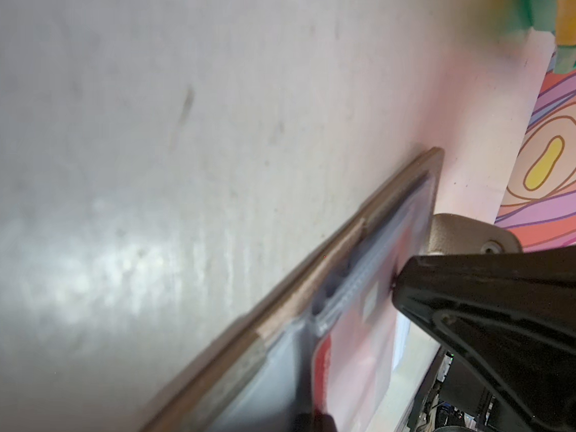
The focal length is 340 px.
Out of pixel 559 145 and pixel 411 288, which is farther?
pixel 559 145

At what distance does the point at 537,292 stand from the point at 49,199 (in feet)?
0.35

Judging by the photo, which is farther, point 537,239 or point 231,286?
point 537,239

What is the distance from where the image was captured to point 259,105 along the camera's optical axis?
50 millimetres

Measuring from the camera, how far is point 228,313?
0.06 metres

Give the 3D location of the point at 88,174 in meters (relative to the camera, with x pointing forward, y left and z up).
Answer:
(0.036, 0.020, 0.004)

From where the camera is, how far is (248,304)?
0.212 feet

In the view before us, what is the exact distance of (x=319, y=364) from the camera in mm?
82

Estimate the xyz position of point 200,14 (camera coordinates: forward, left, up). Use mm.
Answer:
(40, 9, 21)

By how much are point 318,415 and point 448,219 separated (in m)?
0.10

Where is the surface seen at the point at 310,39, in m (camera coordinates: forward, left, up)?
(0.054, -0.004, 0.025)

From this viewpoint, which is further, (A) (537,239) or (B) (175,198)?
(A) (537,239)

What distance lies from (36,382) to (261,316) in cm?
3.7

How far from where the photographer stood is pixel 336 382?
0.10 meters

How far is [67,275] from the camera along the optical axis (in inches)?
1.46

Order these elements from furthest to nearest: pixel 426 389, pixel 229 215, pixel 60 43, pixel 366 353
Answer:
pixel 426 389 > pixel 366 353 > pixel 229 215 > pixel 60 43

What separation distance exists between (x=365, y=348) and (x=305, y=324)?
0.146 feet

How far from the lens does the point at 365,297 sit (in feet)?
0.32

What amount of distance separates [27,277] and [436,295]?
9.8 cm

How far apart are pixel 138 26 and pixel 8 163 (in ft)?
0.06

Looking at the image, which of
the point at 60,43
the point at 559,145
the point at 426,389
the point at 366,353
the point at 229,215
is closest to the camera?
the point at 60,43

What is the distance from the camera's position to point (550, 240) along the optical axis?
0.60 metres

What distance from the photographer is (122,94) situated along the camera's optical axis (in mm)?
37
